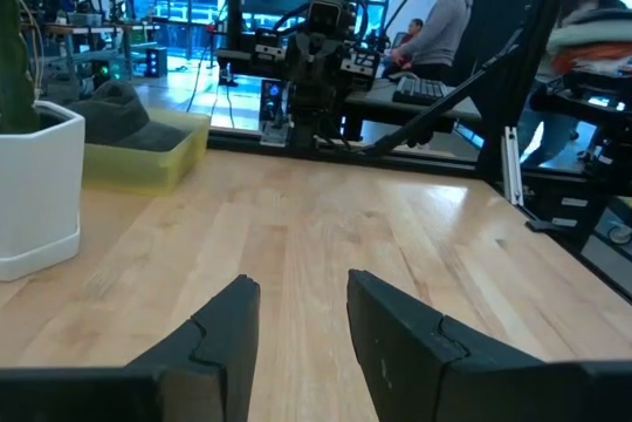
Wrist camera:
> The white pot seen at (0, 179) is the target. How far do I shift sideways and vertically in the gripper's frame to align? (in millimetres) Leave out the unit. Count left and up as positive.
228, -23
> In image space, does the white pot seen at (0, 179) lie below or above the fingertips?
above
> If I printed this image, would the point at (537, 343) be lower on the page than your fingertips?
yes
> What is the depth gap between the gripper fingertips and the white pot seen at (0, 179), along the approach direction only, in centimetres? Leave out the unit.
20.2
